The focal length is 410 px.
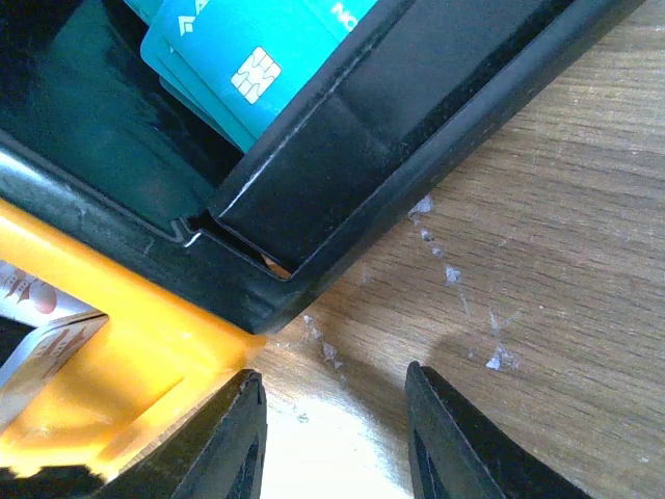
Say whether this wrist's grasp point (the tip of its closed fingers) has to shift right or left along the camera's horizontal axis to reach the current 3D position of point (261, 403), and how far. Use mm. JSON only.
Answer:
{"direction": "left", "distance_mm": 18}

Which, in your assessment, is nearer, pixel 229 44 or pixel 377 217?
pixel 377 217

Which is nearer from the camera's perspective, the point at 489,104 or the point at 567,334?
the point at 489,104

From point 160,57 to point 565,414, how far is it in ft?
0.401

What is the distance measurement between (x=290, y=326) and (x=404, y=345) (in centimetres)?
3.4

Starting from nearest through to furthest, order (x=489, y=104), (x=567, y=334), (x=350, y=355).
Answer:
(x=489, y=104)
(x=567, y=334)
(x=350, y=355)

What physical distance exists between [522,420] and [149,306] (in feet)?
0.263

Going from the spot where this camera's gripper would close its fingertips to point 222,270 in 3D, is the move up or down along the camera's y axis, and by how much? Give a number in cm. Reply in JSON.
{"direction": "up", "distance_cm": 2.9}

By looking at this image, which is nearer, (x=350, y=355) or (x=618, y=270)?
(x=618, y=270)

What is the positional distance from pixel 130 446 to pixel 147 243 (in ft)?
0.181

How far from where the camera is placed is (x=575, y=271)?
3.31 inches

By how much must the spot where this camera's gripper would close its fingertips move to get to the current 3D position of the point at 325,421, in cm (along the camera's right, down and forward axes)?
(-0.3, 1.3, 1.4)

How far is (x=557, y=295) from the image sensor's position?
3.36 inches

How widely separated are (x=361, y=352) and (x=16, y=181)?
0.080 meters

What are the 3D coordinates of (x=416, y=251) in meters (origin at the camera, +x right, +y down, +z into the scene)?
(0.020, 0.000, 0.100)

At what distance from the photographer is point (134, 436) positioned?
93mm

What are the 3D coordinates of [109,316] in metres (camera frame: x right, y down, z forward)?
(-0.042, 0.012, 0.076)

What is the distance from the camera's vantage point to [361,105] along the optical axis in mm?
62

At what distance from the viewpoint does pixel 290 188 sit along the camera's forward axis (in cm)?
6.7

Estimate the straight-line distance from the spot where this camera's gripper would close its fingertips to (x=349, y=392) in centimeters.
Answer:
1.2

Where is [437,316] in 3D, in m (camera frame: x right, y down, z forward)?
(0.025, 0.016, 0.097)

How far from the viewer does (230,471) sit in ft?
0.239

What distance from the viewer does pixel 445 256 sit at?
3.81 inches

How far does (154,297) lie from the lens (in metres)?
0.074

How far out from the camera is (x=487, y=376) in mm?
91

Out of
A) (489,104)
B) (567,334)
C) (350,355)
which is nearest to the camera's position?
(489,104)

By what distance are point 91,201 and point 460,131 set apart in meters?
0.061
